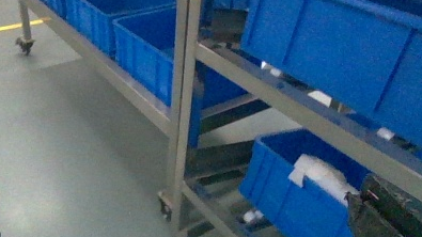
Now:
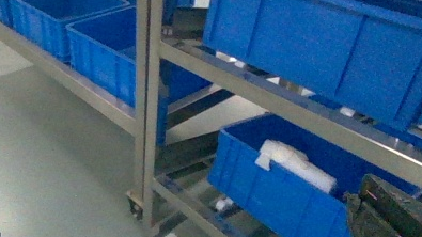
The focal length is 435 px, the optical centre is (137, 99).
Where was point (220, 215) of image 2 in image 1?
[247, 227]
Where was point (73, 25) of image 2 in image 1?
[119, 20]
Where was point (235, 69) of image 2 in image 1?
[270, 77]
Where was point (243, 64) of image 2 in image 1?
[279, 72]
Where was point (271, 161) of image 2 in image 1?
[305, 178]
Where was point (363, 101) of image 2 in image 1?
[405, 124]
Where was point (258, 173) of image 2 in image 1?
[290, 188]
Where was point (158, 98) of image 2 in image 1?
[192, 101]
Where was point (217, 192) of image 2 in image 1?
[248, 204]
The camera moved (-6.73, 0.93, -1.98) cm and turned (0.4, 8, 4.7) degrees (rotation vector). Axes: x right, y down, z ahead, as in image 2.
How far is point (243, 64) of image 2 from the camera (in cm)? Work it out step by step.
Match in image 1: (279, 72)
Lens distortion: small
Without the rotation = (279, 72) rotated by (-0.4, -8, -4.7) degrees = (212, 67)
Shift in x = 212 - 243 = -31 px
Pixels from centre = 212 - 137 = 75 px
Depth = (focal length * move right - pixels from centre * move ahead) / shift = (435 * (-6.73) - 75 * (-1.98)) / (-31) = (-2927.55 - (-148.5)) / (-31) = -2779.05 / (-31) = 89.6 cm
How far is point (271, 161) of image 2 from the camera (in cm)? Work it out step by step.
Match in image 1: (305, 178)
Lens distortion: small
Without the rotation = (305, 178) rotated by (-0.4, -8, -4.7) degrees = (244, 167)
Shift in x = 244 - 271 = -27 px
Pixels from centre = 244 - 137 = 107 px
Depth = (focal length * move right - pixels from centre * move ahead) / shift = (435 * (-6.73) - 107 * (-1.98)) / (-27) = (-2927.55 - (-211.86)) / (-27) = -2715.69 / (-27) = 100.6 cm
